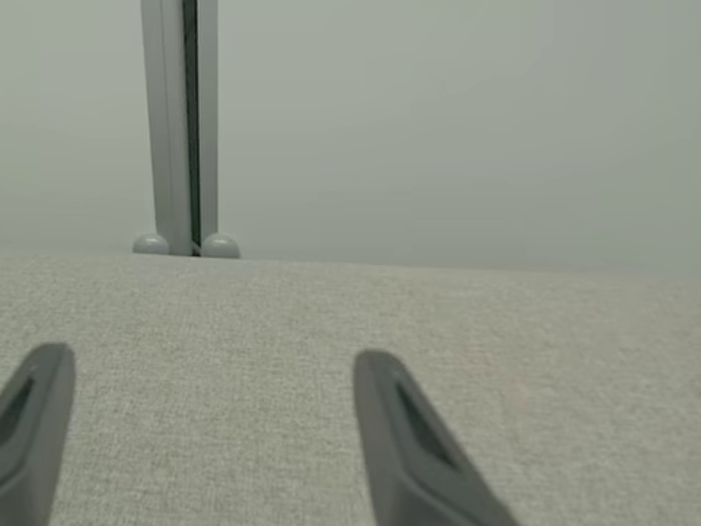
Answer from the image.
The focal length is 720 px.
> How far is the spot at (188, 193) from where the picture was taken?
68.8cm
> Distance of the spot at (143, 283) from the lens?
37.5cm
> what depth is the spot at (319, 133) at
67.2cm
> Need depth of the spot at (553, 241) from the camera.
71.7cm
> Compare the spot at (660, 91) with the spot at (652, 398): which one is closer to the camera?
the spot at (652, 398)
